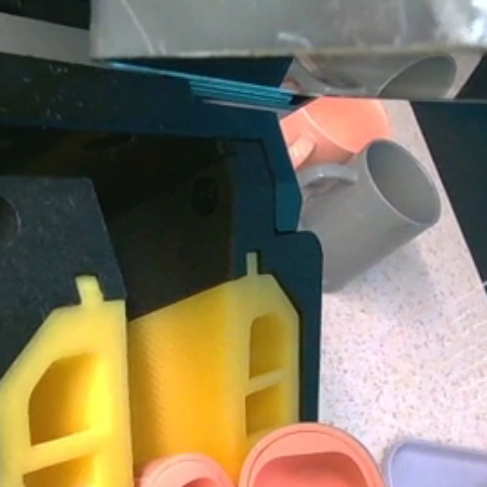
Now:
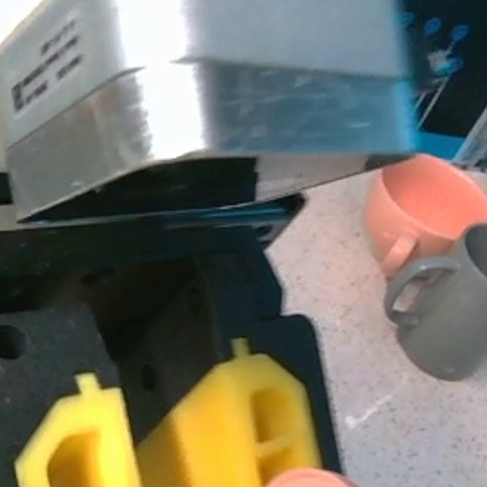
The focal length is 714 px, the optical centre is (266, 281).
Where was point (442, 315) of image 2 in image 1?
[330, 226]
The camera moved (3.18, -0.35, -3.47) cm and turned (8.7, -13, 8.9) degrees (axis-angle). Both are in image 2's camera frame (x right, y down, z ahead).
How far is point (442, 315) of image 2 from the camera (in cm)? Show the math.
Match in image 1: (330, 226)
Lens distortion: small
With the camera's turn undone = (330, 226) rotated by (-8.7, 13, -8.9) degrees = (498, 312)
Disparity in x = 498 - 442 = 56 px
Pixels from centre = 498 - 266 = 232 px
Depth = (focal length * move right - pixels from centre * move ahead) / disparity = (714 * 3.18 - 232 * (-3.47)) / 56 = (2270.52 - (-805.04)) / 56 = 3075.56 / 56 = 54.9 cm
